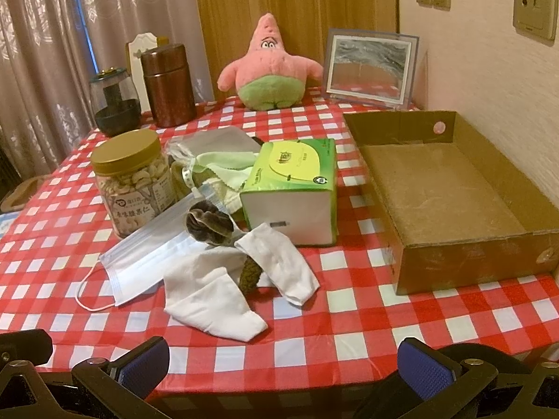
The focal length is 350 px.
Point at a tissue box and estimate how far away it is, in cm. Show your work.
Position in the image: (290, 186)
Endpoints: (241, 192), (335, 192)
Size in pixels = 335 − 241 = 94 px
Real size ≈ 9.9 cm
Distance = focal length × real size / size in pixels = 350 × 9.9 / 94 = 36.9 cm
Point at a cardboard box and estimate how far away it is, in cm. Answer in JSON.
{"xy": [463, 218], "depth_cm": 41.7}
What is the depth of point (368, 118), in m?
0.547
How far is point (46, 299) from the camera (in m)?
0.392
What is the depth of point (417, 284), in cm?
33.2
